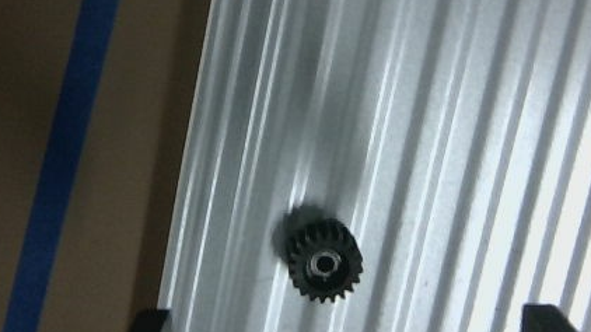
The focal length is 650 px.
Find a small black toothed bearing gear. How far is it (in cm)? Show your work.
Pixel: (322, 248)
Edges: (309, 224), (338, 296)
Span in the image = sqrt((338 - 309)**2 + (296 - 224)**2) = 78 px
Actual span ~ 2.1 cm
Distance = focal length * actual span / span in the image = 650 * 2.1 / 78 = 17.5 cm
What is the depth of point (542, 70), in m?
0.190
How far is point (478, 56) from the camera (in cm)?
18.8
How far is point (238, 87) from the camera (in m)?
0.184
